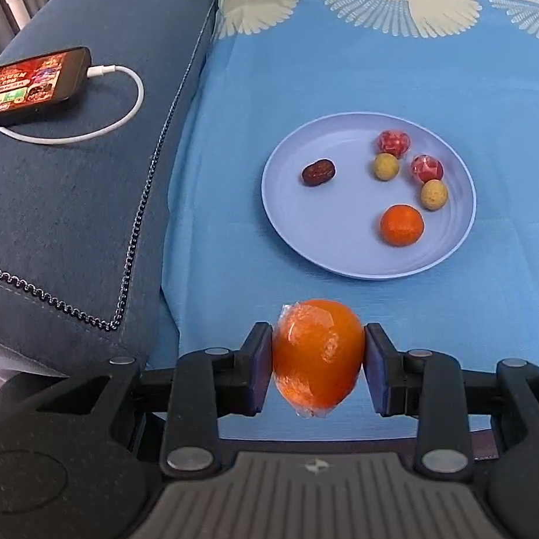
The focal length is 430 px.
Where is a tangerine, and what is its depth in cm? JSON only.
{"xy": [401, 225], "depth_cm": 36.8}
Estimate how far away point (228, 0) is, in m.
0.618
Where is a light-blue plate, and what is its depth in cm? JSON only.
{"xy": [333, 247], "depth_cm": 37.9}
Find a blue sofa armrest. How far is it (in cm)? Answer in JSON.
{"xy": [42, 218], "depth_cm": 24.3}
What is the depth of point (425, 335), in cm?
33.5
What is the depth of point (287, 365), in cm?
13.2
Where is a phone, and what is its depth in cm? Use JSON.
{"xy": [4, 95], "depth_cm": 25.8}
